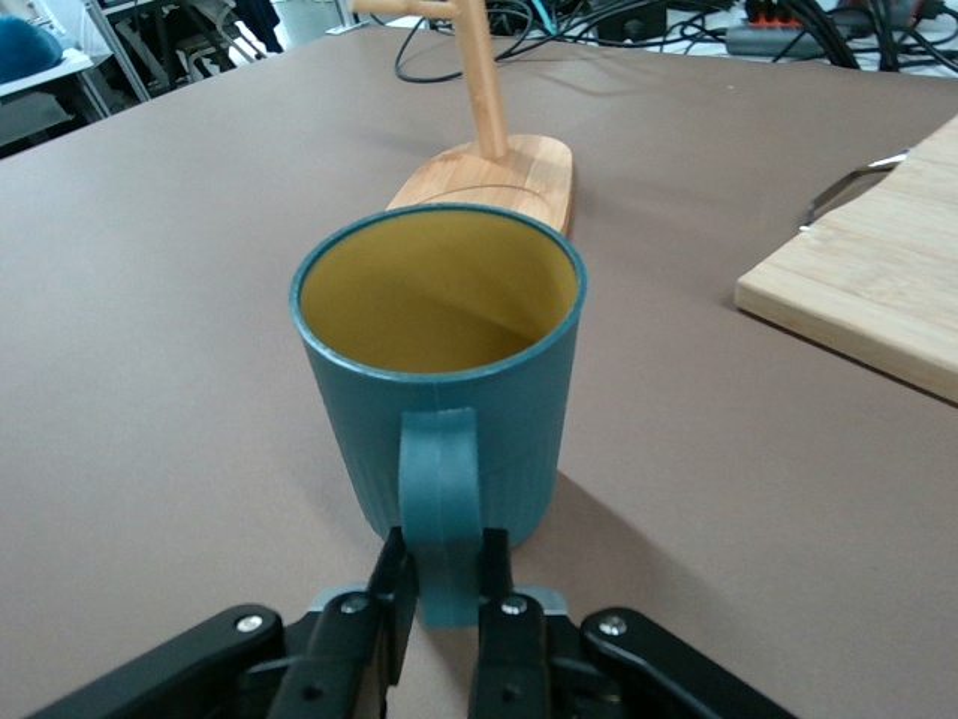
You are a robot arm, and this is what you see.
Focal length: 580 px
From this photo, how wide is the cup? 7.0 cm.
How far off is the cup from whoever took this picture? 20.6 cm.
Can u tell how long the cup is 11.5 cm.
